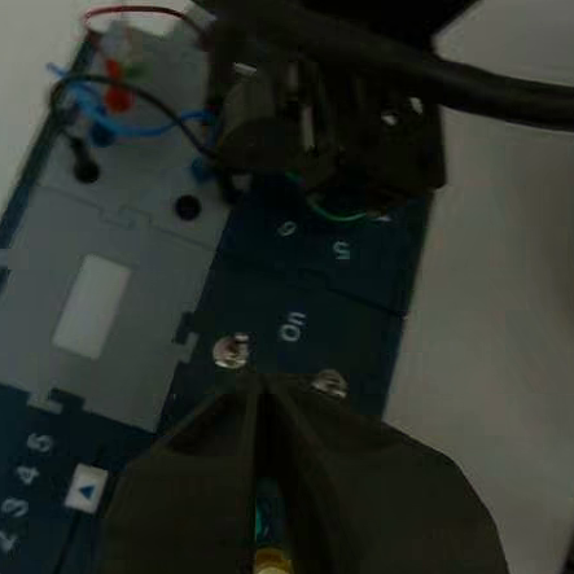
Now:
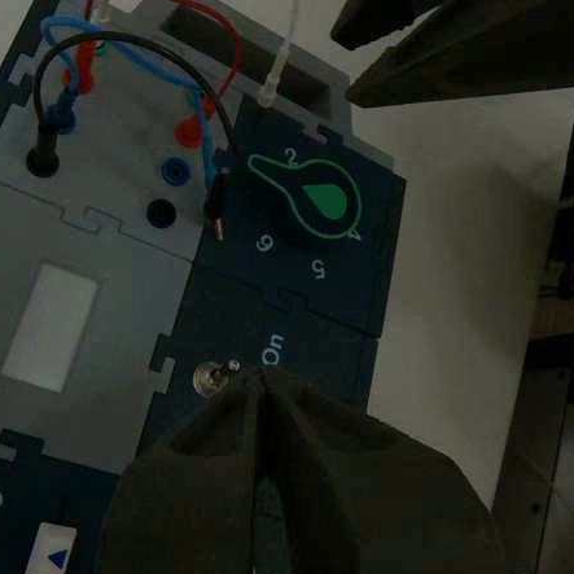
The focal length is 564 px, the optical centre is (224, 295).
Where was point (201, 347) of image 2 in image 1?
[222, 324]
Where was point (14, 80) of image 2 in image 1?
[65, 105]
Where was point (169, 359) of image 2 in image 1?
[192, 334]
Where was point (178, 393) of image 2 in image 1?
[199, 363]
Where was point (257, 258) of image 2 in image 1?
[278, 242]
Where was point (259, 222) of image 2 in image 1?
[281, 210]
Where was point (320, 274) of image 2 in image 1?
[343, 254]
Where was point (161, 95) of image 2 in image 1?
[190, 105]
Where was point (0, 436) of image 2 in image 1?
[50, 393]
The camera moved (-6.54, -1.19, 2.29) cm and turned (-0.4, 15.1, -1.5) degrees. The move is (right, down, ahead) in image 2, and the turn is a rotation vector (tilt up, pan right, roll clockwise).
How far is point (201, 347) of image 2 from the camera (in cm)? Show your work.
Same point in image 1: (222, 324)
Lens distortion: small
Corrected for the turn = (222, 324) rotated by (0.4, -15.1, 1.5) degrees = (69, 319)
Disparity in x = 69 - 201 = -132 px
Pixels from centre = 69 - 224 = -155 px
Depth = (focal length * move right - pixels from centre * move ahead) / disparity = (564 * (-6.54) - (-155) * 2.29) / (-132) = (-3688.56 - (-354.95)) / (-132) = -3333.61 / (-132) = 25.3 cm
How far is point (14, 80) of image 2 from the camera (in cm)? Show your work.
Same point in image 1: (65, 105)
Lens distortion: small
Corrected for the turn = (65, 105) rotated by (0.4, -15.1, 1.5) degrees = (-107, 71)
Disparity in x = -107 - 14 = -121 px
Pixels from centre = -107 - 224 = -331 px
Depth = (focal length * move right - pixels from centre * move ahead) / disparity = (564 * (-6.54) - (-331) * 2.29) / (-121) = (-3688.56 - (-757.99)) / (-121) = -2930.57 / (-121) = 24.2 cm
